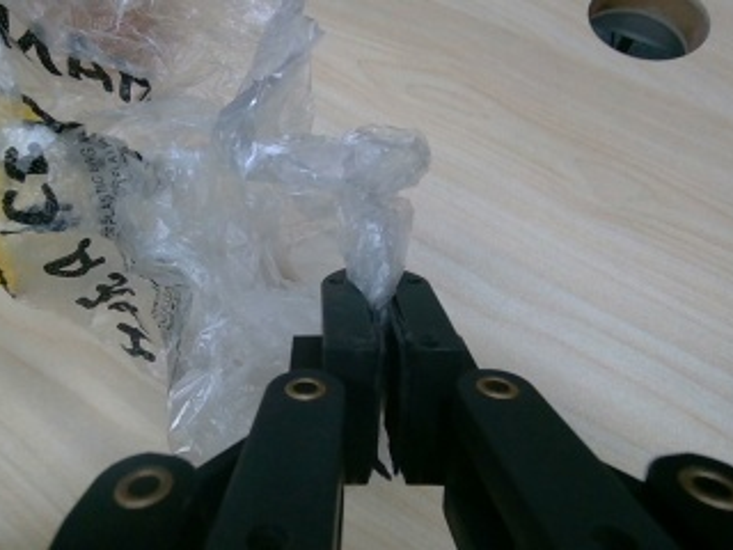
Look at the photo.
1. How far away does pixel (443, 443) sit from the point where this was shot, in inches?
3.1 in.
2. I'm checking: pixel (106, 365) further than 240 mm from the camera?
No.
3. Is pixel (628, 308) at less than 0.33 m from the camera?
Yes.
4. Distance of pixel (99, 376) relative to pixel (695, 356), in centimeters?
20.3 cm.
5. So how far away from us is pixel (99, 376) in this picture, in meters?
0.169 m.
